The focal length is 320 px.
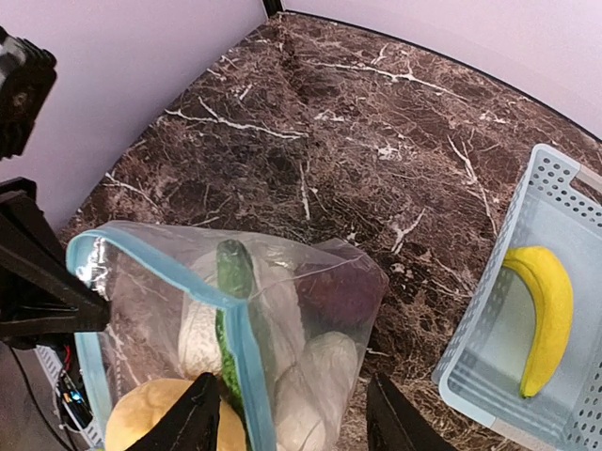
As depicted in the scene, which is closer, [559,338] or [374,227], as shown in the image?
[559,338]

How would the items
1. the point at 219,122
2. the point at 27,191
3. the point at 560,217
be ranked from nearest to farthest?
1. the point at 27,191
2. the point at 560,217
3. the point at 219,122

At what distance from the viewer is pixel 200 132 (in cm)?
49.7

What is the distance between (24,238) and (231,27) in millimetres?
653

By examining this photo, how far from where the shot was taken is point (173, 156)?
490 mm

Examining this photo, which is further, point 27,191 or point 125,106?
point 125,106

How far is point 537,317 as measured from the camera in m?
0.274

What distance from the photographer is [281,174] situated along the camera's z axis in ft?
1.414

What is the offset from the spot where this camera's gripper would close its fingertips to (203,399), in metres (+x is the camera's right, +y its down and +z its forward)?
(-0.025, -0.004, -0.016)

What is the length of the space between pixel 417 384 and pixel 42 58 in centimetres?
39.0

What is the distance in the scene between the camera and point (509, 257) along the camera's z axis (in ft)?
0.981

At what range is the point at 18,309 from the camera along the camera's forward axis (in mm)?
121

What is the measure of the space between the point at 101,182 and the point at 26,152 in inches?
5.98

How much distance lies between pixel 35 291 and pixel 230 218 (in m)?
0.295

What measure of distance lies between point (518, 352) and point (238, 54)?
66.3 centimetres

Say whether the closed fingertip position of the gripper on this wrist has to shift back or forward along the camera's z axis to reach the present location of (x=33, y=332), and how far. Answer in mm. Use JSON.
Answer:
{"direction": "forward", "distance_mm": 24}

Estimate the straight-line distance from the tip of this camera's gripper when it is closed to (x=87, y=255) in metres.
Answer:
0.106

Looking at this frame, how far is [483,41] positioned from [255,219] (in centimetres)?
47.2

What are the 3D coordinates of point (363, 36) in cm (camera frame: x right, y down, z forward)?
(13.4, -35.7, 52.3)

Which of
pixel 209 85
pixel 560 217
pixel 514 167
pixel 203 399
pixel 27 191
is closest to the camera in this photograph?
pixel 203 399

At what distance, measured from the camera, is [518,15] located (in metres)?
0.327

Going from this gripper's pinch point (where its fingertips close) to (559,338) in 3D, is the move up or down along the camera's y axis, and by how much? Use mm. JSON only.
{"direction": "down", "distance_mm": 55}

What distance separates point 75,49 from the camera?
384 millimetres

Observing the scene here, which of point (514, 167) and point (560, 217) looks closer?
point (560, 217)

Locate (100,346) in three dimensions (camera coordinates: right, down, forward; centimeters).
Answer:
(-9.5, 5.9, 13.2)

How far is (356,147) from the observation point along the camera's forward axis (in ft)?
1.392

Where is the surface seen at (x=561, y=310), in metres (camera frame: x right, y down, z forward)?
(0.256, 0.081, 0.226)
